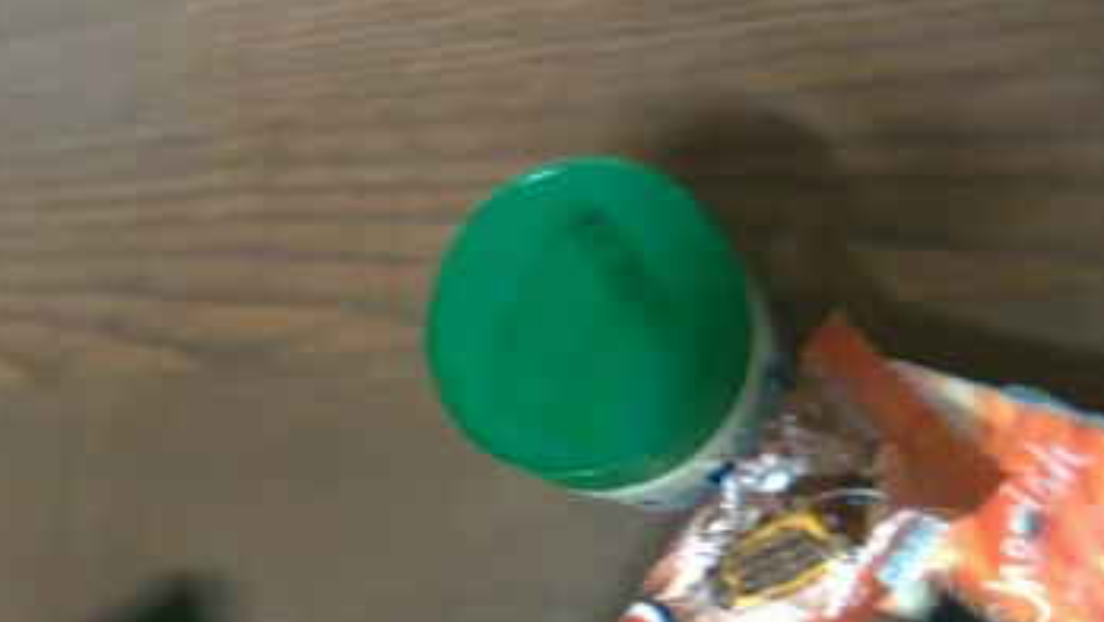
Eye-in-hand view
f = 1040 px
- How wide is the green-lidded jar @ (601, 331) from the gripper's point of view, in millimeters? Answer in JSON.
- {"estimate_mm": 77}
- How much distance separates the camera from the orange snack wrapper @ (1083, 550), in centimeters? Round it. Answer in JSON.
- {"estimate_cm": 21}
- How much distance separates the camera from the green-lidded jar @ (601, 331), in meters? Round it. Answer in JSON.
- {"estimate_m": 0.21}
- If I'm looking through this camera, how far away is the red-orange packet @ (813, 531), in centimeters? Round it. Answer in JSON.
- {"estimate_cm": 23}
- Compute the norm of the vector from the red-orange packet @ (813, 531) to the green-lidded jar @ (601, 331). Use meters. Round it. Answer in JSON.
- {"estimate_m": 0.07}
